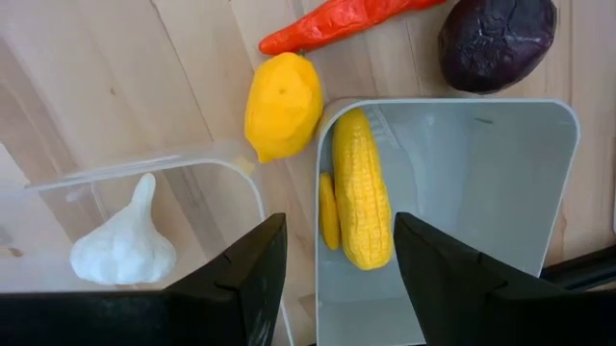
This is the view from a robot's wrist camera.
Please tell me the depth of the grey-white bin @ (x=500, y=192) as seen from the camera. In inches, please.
Its depth is about 8.2 in.
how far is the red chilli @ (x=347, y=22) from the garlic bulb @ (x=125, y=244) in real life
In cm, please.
I'd say 19.1 cm.
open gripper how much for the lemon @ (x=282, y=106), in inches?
Around 1.8 in, I'd say.
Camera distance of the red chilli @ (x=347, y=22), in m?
Close to 0.184 m.
